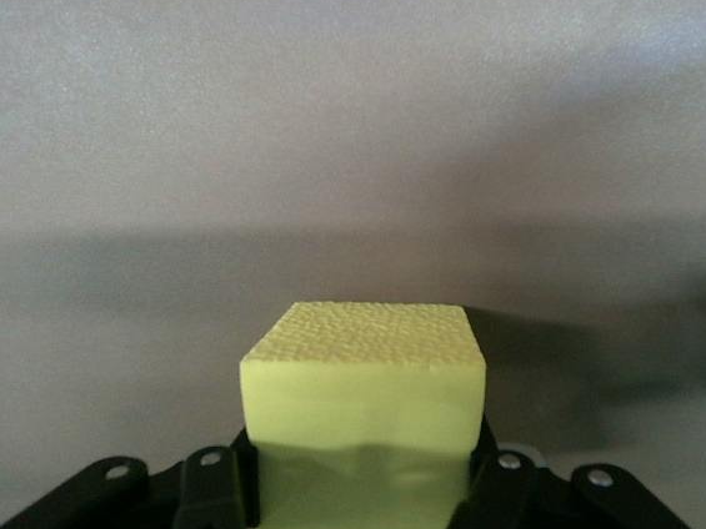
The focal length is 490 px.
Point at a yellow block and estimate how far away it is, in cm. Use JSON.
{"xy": [362, 392], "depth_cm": 11.8}
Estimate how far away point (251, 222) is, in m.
0.166
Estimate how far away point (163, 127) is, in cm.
16.0
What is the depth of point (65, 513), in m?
0.093
